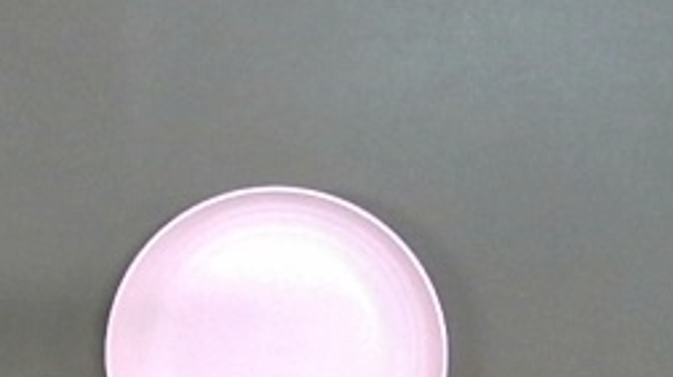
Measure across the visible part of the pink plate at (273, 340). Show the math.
Physical size ≈ 19.6 cm
Opposite edges: (108, 355), (447, 355)
Size in the image = 447 - 108 = 339 px
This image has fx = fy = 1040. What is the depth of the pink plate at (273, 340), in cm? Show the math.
Distance = focal length · physical size / size in the image = 1040 · 19.6 / 339 = 60.1 cm
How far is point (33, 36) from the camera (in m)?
0.604
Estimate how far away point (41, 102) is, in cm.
60.8
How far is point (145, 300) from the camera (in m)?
0.602
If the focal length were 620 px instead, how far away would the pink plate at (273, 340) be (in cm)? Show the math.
Distance = focal length · physical size / size in the image = 620 · 19.6 / 339 = 35.8 cm
